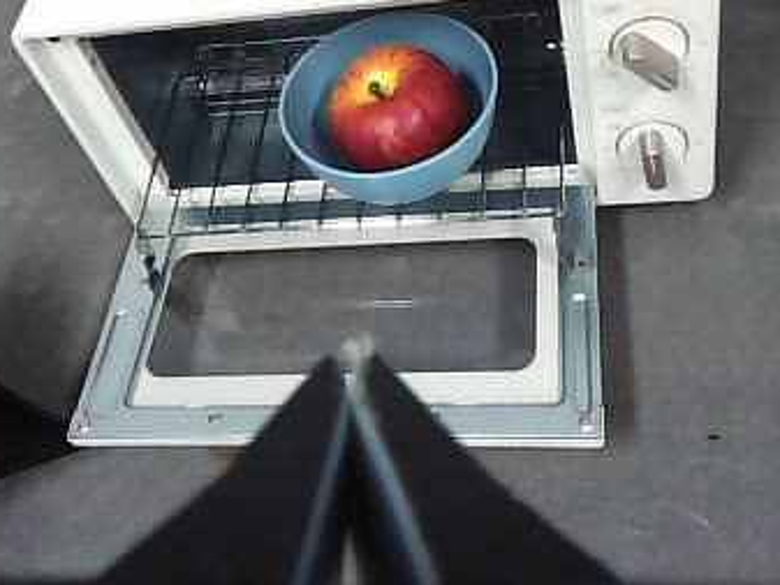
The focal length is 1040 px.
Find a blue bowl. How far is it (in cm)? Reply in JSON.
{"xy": [443, 38], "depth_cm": 55.0}
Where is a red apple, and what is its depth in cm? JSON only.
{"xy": [396, 107], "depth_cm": 53.2}
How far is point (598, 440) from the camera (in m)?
0.52
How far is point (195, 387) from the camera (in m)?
0.59
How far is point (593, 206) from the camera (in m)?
0.60
